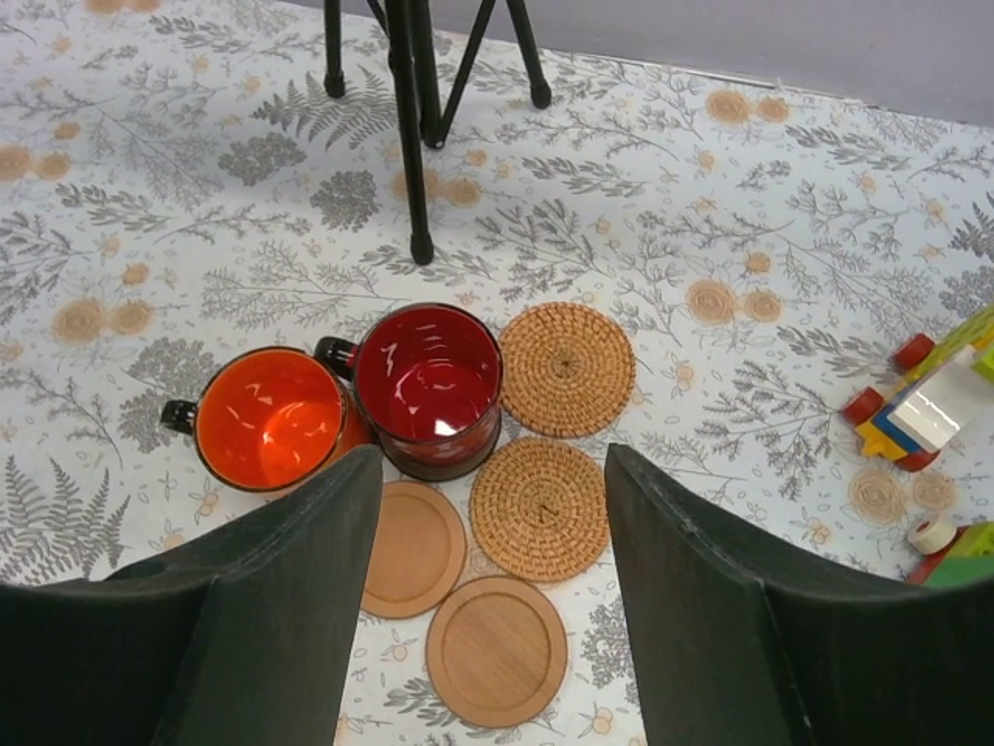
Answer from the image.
In a horizontally flipped copy of this photo, is the orange cup at <274, 415> to the left or right of the red cup at <426, 372>? right
Nudging the red cup at <426, 372> sideways with fingers on its right side in the camera's view: away from the gripper or toward the gripper? away from the gripper
Which direction in the camera image, right or left, would you advise sending the gripper so it ends up nearer the orange cup at <274, 415>? left
